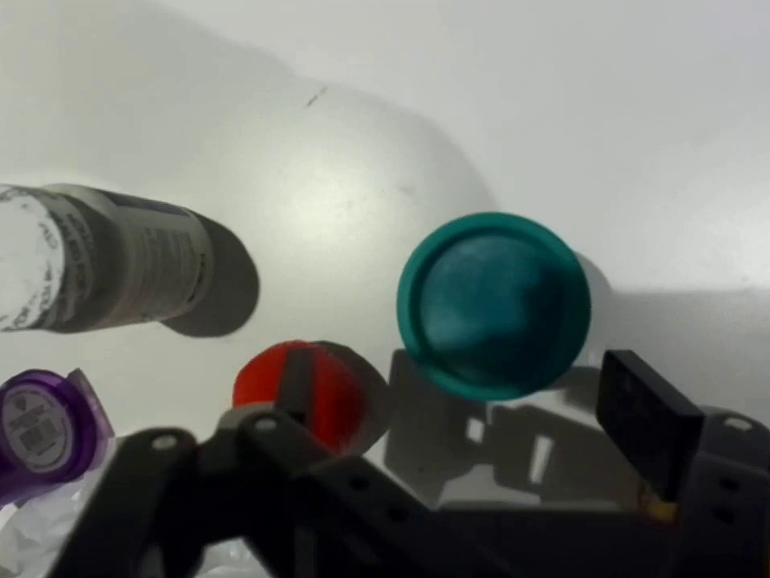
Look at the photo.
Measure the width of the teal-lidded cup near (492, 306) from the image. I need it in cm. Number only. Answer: 5.1
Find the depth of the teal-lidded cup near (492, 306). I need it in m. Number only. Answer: 0.158
